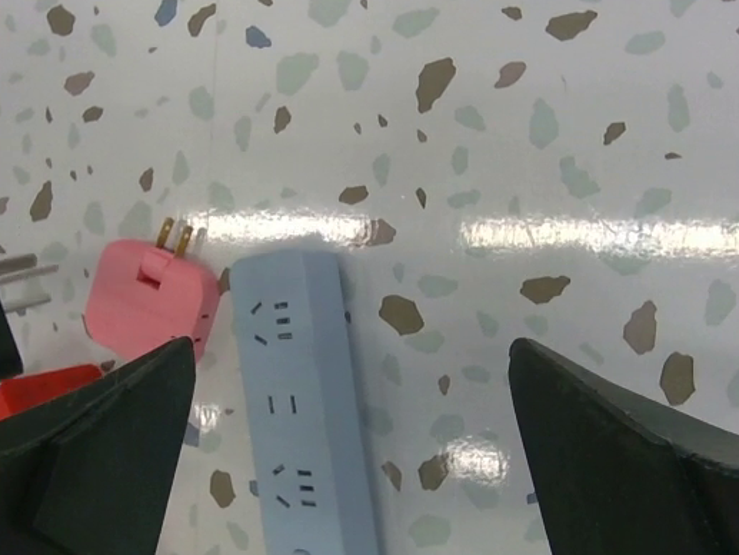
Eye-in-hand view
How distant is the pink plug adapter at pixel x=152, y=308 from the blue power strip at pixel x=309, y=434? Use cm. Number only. 10.5
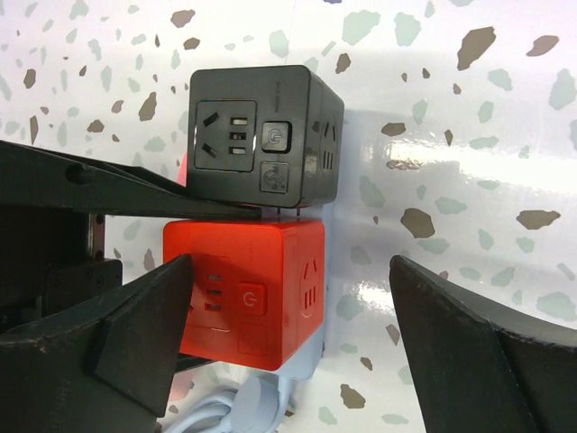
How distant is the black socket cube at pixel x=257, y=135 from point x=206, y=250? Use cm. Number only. 5.3
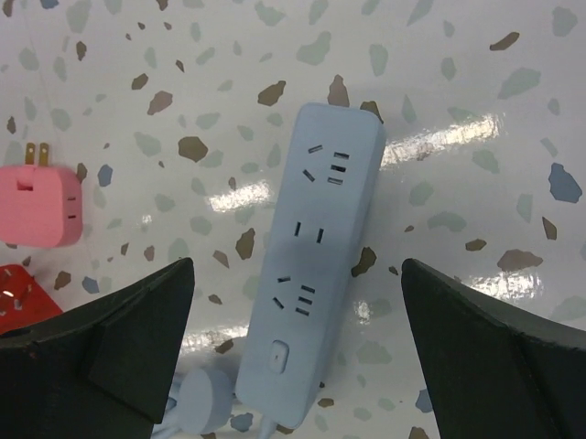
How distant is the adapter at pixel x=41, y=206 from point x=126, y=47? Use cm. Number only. 12.3
